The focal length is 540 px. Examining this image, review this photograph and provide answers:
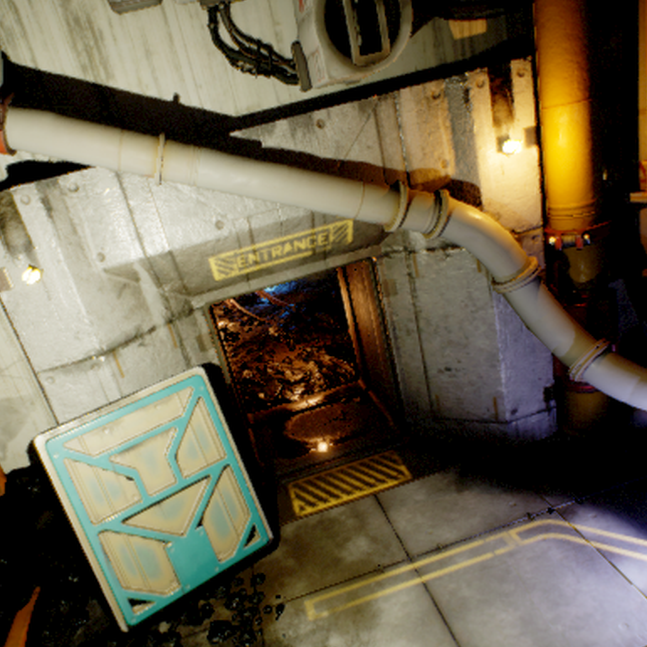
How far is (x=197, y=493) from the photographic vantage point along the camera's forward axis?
203 inches

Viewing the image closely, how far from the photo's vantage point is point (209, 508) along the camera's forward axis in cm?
516

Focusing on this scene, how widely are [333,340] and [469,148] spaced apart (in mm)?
5499

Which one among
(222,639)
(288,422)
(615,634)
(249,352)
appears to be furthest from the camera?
(249,352)

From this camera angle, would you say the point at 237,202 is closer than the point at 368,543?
Yes

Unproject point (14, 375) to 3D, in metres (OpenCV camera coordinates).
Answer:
(-3.06, 0.52, 5.18)

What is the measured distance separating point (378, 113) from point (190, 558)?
4502 mm

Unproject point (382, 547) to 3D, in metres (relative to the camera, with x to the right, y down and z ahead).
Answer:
(0.57, 2.23, 5.28)

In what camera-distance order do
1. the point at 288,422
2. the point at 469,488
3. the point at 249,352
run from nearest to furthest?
the point at 469,488
the point at 288,422
the point at 249,352

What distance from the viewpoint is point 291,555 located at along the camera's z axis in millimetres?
5422

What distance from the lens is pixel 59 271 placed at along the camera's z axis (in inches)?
182

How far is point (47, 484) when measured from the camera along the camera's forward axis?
5.40 metres

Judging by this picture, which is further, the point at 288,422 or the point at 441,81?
the point at 288,422

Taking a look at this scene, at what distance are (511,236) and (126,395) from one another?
13.0ft

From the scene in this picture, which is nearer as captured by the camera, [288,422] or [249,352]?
[288,422]

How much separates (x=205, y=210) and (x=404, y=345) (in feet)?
9.10

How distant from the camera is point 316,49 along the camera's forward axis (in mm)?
4554

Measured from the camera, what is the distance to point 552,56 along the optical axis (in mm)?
5001

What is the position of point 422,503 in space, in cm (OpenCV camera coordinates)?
(106, 194, 575)

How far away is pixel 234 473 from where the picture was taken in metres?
5.23

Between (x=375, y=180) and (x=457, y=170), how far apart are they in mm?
830

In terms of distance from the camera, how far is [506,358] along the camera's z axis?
19.5ft

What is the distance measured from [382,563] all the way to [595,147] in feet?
14.5
